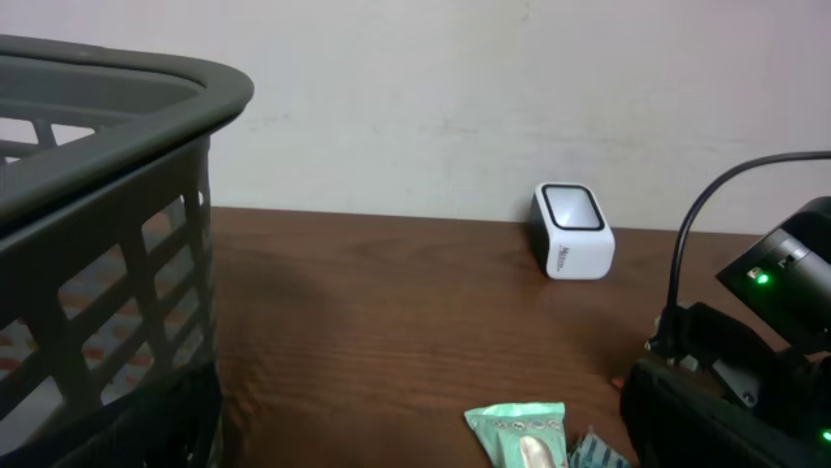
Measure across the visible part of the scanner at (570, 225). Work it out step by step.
Physical span ≈ 13.5 cm
Opposite edges: (570, 183), (570, 280)
Span in pixels = 280 - 183 = 97 px
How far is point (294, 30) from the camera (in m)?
0.513
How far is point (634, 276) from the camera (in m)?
0.562
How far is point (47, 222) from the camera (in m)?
0.090
